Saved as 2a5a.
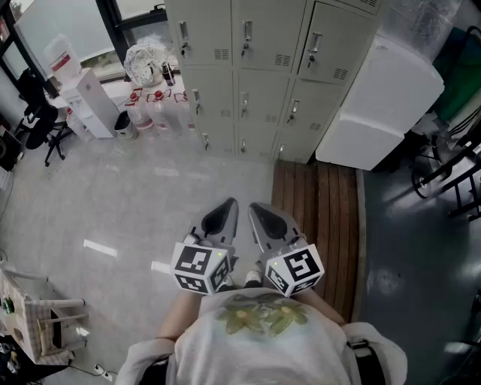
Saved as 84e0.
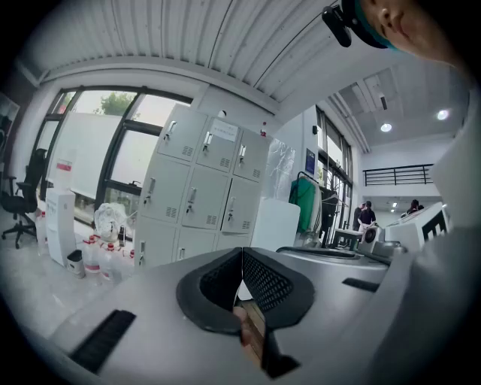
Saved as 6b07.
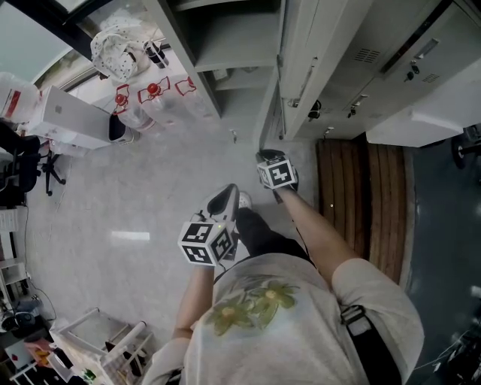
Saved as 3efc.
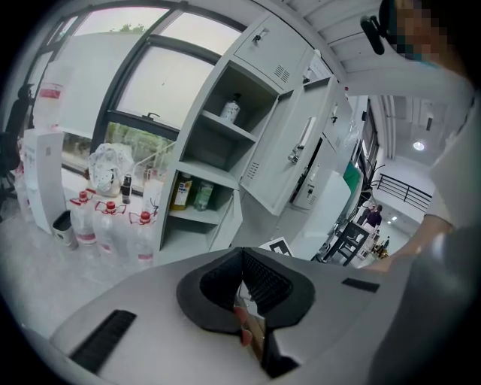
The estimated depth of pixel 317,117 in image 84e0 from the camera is 280.2 centimeters.
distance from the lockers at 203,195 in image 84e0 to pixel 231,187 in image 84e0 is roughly 22.2 centimeters
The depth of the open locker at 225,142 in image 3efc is 74.6 centimeters.
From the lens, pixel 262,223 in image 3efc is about 60.4 centimeters away.
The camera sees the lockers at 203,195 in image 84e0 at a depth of 78.8 centimeters.
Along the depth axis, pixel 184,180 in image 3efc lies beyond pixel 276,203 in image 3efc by 20.0 centimeters.
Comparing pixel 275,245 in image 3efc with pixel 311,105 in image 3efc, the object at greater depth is pixel 311,105 in image 3efc.
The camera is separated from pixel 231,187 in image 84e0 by 86.1 centimeters.
